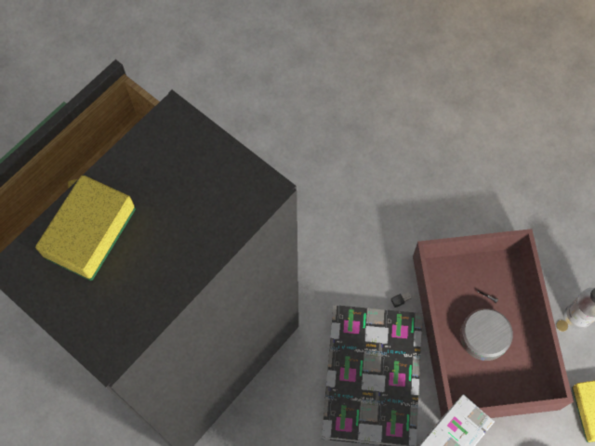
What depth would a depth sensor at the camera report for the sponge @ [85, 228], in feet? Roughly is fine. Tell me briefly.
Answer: The depth is 3 feet.
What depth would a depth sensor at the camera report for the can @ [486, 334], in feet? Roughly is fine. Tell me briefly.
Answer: The depth is 5 feet.
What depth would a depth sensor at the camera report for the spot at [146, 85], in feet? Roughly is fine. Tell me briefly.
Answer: The depth is 5 feet.
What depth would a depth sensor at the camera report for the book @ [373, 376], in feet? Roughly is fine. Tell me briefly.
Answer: The depth is 5 feet.
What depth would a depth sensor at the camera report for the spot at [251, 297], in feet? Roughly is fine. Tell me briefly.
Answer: The depth is 4 feet.
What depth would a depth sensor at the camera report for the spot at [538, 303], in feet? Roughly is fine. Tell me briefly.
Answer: The depth is 5 feet.
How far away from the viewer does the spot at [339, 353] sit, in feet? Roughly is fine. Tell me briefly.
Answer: That's 5 feet.
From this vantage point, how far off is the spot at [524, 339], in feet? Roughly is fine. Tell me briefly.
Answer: Around 5 feet.
